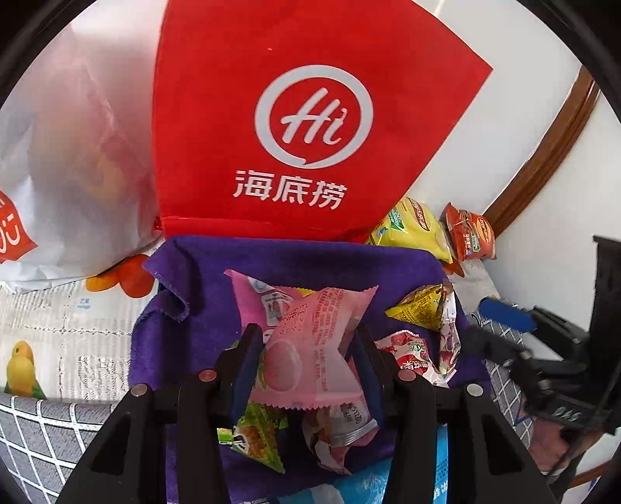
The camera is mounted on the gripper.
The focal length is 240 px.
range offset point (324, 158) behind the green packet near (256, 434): 6.8 cm.
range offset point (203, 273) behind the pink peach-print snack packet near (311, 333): 10.7 cm.
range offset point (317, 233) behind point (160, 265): 7.1 cm.
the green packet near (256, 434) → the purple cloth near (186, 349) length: 9.4 cm.
